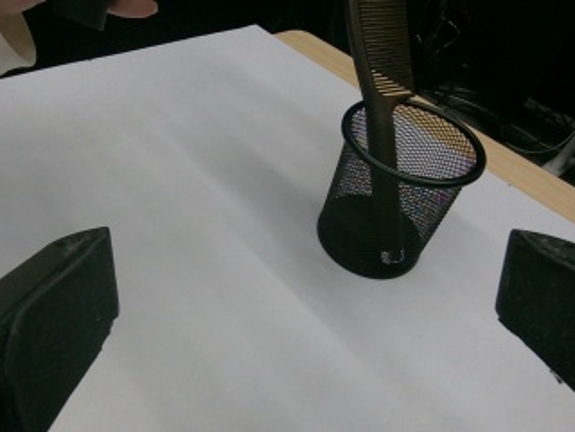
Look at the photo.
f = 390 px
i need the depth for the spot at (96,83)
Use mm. 403 millimetres
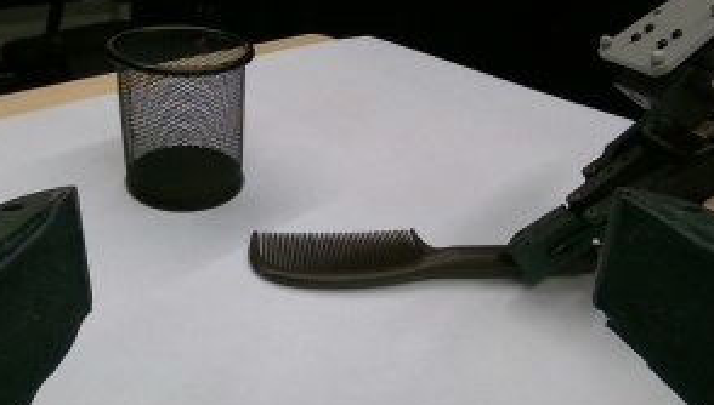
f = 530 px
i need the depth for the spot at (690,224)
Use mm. 81 millimetres
